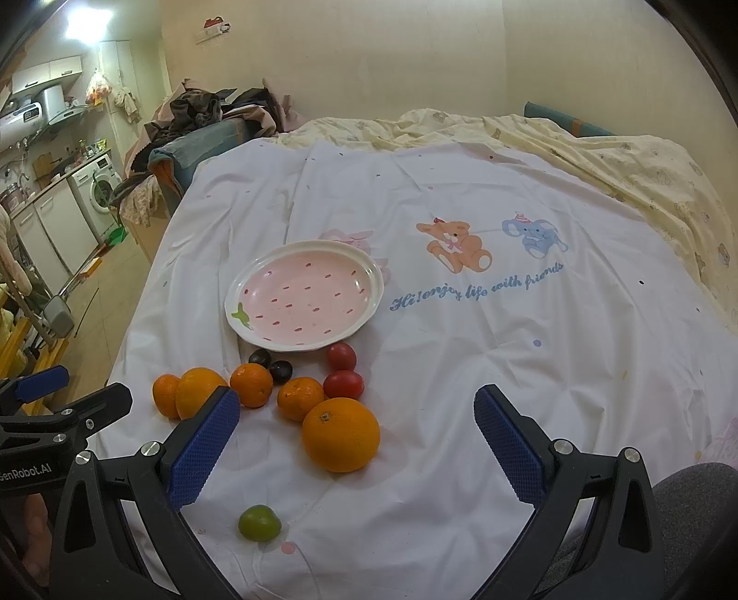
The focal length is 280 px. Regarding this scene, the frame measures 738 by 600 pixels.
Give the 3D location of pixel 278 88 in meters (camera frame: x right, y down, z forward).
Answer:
(-0.418, -1.153, 1.130)

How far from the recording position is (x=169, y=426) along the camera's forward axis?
222 mm

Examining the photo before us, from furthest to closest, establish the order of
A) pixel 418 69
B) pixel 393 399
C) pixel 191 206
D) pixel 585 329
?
pixel 418 69, pixel 191 206, pixel 585 329, pixel 393 399

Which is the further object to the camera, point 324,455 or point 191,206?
point 191,206

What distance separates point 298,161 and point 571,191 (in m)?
0.742

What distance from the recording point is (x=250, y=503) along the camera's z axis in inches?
6.99

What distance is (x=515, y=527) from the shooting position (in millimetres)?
144

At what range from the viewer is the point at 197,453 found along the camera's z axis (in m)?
0.071

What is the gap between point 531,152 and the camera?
0.747 meters

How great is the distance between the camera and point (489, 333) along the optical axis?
0.299 m

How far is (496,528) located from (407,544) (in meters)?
0.070

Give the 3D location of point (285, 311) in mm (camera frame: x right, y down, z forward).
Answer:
(-91, 5, 353)

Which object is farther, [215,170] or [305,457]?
[215,170]

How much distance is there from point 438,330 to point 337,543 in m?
0.227

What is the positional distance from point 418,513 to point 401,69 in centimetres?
180.6

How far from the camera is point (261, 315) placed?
34.7 centimetres

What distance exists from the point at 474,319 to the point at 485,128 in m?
1.113

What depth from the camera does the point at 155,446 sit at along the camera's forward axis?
6.2 centimetres

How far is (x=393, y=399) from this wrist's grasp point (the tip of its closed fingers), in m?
0.132

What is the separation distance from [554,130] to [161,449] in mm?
1365

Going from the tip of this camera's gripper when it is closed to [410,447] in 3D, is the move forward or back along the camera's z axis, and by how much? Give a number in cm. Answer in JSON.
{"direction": "forward", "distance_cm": 8.3}

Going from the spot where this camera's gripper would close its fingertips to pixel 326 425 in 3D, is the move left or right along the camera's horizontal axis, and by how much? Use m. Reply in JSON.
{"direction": "left", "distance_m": 0.024}

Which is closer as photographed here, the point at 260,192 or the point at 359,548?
the point at 359,548

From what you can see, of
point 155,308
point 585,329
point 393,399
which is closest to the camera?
point 393,399

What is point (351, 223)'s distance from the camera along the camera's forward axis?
48.0 centimetres

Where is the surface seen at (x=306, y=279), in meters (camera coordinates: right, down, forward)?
(-0.072, -0.040, 0.395)

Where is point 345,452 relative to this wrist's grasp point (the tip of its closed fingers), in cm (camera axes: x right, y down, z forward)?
(-1.0, 6.9, 6.0)
